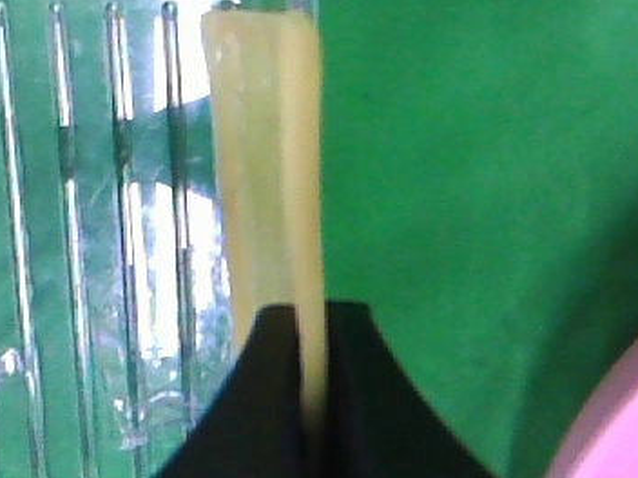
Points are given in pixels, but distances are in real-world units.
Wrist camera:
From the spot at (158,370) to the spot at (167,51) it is 6.7 cm.
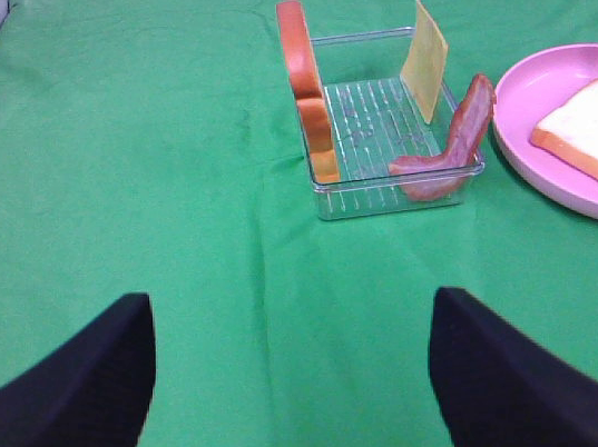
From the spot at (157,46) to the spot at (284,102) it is 17.6 cm.
